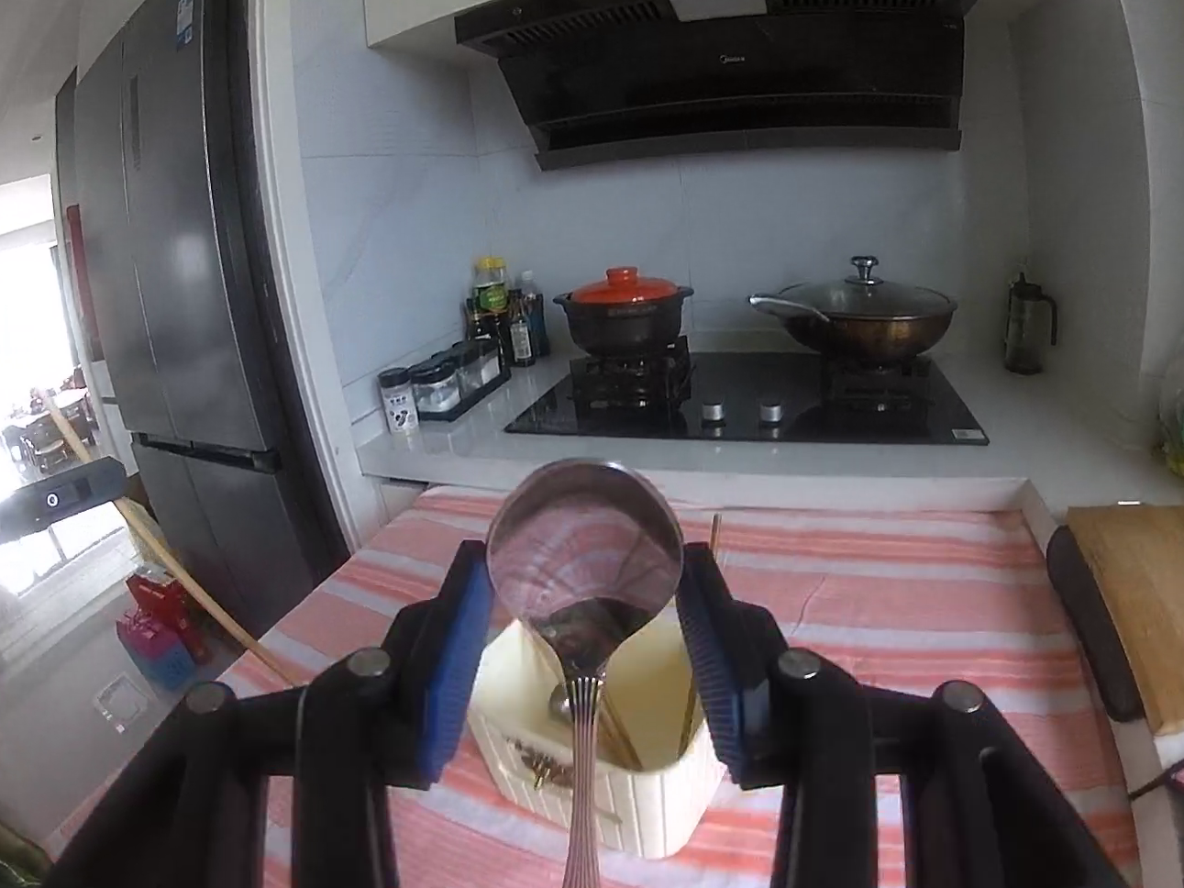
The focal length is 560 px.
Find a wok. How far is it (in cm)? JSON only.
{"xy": [864, 319], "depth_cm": 73.2}
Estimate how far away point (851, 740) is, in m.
0.061
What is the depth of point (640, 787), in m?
0.254
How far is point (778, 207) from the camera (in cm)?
108.6
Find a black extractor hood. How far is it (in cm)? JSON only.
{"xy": [772, 46], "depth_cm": 81.3}
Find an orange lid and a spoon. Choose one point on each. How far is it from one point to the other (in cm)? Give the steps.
Orange lid: at (625, 285), depth: about 96.1 cm
Spoon: at (583, 555), depth: about 11.6 cm
Offset across the image: about 24.9 cm
Depth offset = 96.1 - 11.6 = 84.5 cm
Straight-line distance = sqrt(offset across the image^2 + depth offset^2) = sqrt(24.9^2 + 84.5^2) = 88.1 cm
